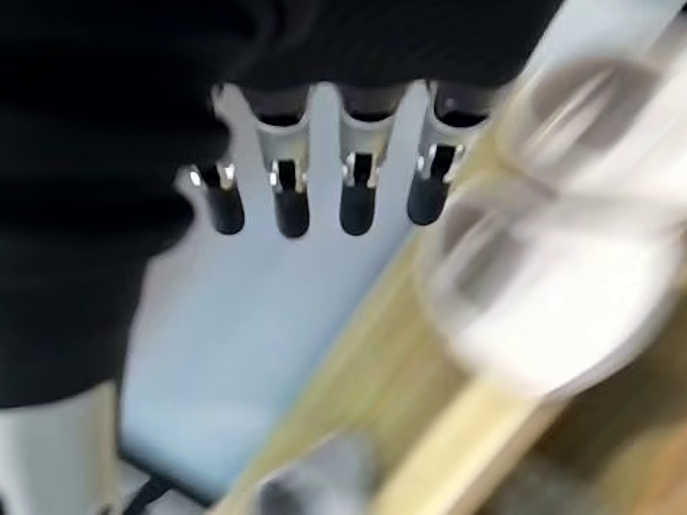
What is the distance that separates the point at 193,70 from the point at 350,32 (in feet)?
0.081

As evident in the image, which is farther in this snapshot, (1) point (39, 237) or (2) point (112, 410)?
(2) point (112, 410)

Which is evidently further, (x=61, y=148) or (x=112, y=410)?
(x=112, y=410)

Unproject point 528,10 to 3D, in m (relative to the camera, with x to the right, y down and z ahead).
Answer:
(0.027, -0.035, 0.071)

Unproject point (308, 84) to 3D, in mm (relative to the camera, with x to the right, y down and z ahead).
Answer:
(-6, -28, 78)

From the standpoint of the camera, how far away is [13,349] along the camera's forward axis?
5.8 centimetres

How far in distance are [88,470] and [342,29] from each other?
0.080 metres

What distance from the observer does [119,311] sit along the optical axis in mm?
64

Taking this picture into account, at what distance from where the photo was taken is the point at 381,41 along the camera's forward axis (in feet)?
0.232

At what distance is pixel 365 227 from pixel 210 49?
0.127 m

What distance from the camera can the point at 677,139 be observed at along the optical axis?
25.4 centimetres

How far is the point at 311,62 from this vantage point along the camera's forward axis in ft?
0.239

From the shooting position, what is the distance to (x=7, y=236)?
5.0cm

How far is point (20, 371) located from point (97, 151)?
33mm

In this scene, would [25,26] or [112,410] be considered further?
[112,410]

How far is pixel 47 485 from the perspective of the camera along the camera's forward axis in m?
0.070

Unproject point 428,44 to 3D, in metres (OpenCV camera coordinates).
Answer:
(0.013, -0.032, 0.073)

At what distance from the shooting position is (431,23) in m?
0.070

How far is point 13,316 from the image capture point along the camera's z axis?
56mm
